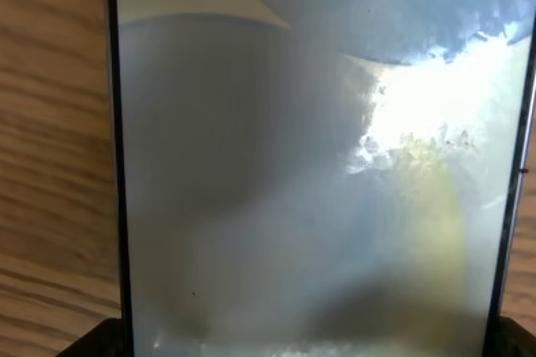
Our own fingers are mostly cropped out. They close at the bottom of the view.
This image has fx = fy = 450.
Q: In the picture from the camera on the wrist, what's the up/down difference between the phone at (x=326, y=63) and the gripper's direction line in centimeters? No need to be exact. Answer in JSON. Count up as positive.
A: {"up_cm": 6}
